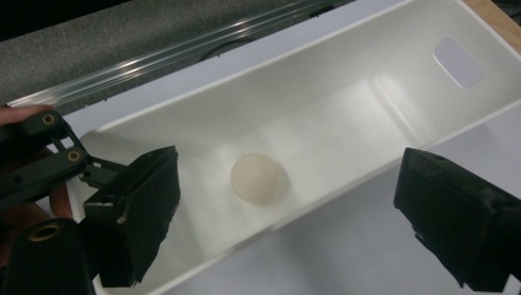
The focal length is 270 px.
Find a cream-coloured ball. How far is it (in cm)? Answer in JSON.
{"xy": [256, 170], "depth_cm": 24.3}
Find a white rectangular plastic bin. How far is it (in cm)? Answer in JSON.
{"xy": [375, 91], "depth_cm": 26.7}
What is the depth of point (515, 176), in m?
0.237
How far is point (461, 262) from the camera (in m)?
0.068
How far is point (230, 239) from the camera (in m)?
0.223
